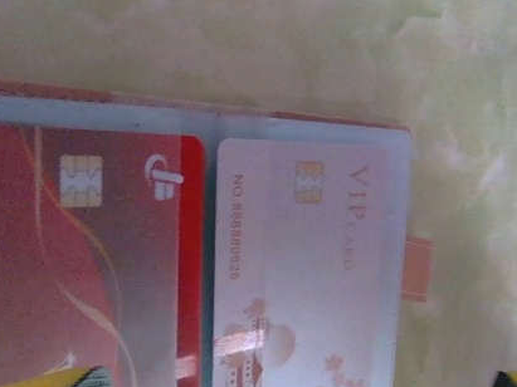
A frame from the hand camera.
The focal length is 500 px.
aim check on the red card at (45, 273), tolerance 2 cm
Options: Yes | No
No

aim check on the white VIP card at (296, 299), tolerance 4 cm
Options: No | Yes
Yes

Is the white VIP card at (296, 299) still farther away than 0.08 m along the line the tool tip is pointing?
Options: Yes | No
No

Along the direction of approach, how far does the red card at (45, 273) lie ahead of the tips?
12 mm

